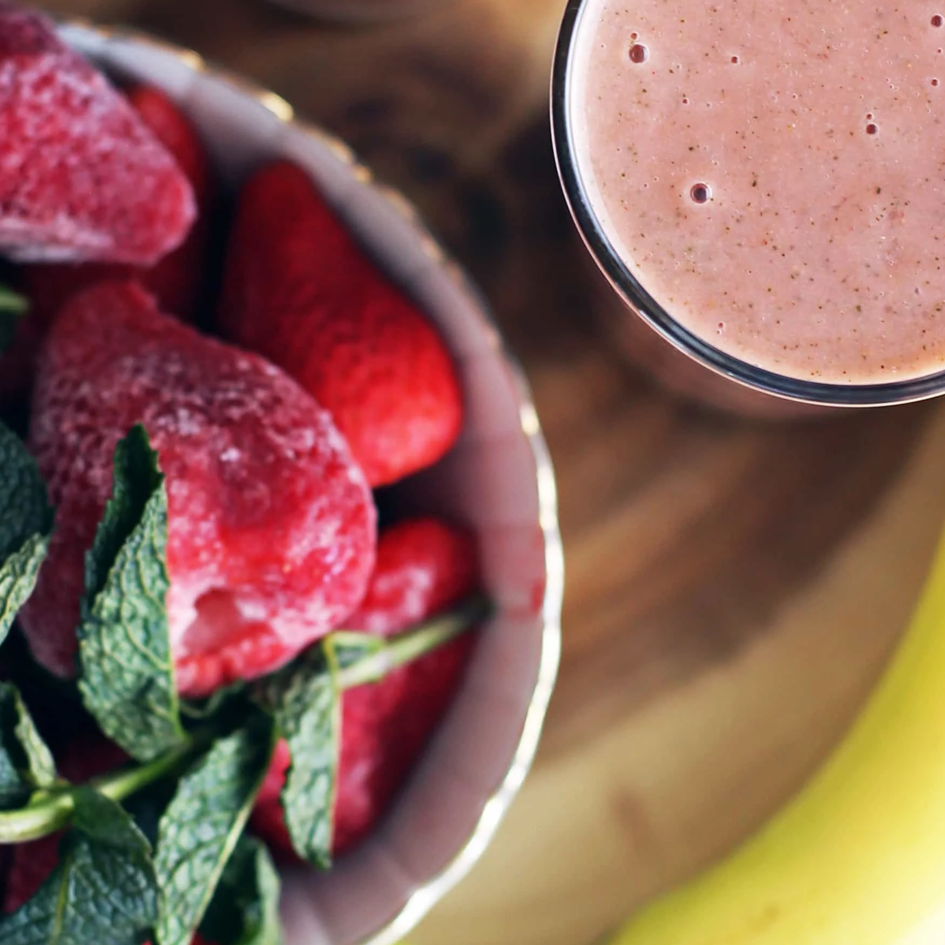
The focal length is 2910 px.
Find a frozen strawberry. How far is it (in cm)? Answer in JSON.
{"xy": [217, 488], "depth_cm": 34.2}
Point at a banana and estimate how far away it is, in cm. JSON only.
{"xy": [935, 746], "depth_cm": 36.8}
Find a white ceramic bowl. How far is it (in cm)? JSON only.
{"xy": [465, 485], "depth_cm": 38.5}
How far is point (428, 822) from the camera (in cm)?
37.7
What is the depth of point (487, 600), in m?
0.38
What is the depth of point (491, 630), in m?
0.38
